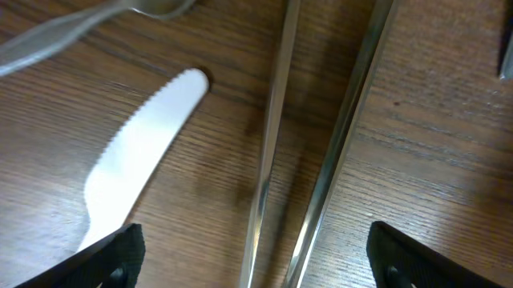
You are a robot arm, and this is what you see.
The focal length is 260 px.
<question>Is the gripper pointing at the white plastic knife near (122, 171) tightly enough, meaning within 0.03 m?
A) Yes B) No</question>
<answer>B</answer>
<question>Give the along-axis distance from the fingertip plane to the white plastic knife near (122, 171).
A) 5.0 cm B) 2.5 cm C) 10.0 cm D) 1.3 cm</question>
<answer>B</answer>
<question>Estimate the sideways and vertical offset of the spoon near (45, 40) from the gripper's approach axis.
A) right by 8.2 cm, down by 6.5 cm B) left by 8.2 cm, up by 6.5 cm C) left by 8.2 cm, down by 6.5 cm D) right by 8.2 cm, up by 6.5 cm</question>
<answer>B</answer>
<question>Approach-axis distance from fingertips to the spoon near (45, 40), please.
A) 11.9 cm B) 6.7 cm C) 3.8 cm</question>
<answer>C</answer>
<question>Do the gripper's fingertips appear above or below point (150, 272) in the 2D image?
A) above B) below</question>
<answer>A</answer>
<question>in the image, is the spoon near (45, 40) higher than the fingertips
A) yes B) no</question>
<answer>A</answer>
